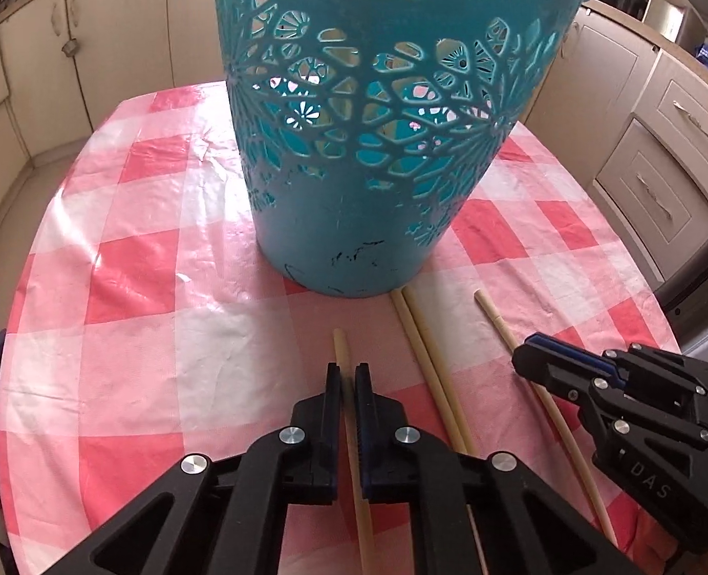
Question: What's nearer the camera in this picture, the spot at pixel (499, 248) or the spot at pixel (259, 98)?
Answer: The spot at pixel (259, 98)

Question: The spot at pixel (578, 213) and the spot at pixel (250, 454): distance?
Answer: 324 millimetres

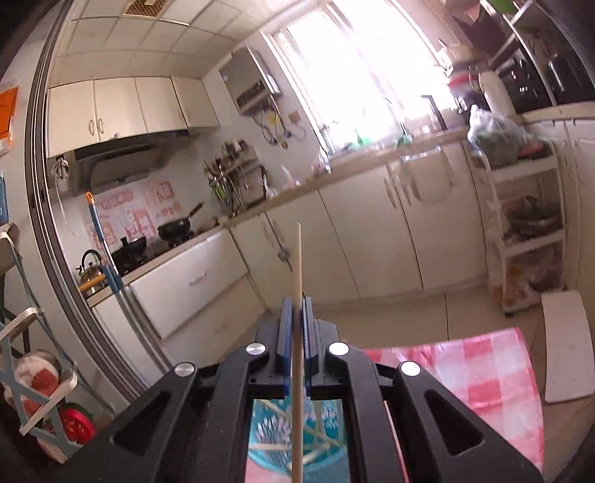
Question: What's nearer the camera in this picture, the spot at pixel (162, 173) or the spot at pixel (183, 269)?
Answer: The spot at pixel (183, 269)

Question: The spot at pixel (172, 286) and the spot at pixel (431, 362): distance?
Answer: 1185 millimetres

